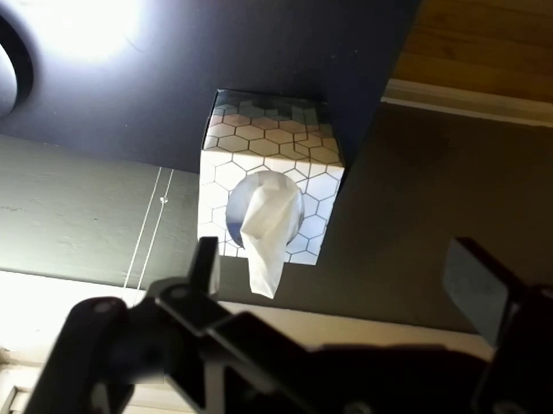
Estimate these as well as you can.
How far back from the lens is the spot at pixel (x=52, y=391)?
8 cm
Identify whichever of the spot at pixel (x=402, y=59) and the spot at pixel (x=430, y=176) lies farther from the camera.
the spot at pixel (x=402, y=59)
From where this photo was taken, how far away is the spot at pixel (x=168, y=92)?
43 cm
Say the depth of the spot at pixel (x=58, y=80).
42 cm
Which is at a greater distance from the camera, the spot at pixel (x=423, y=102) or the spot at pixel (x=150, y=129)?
the spot at pixel (x=423, y=102)
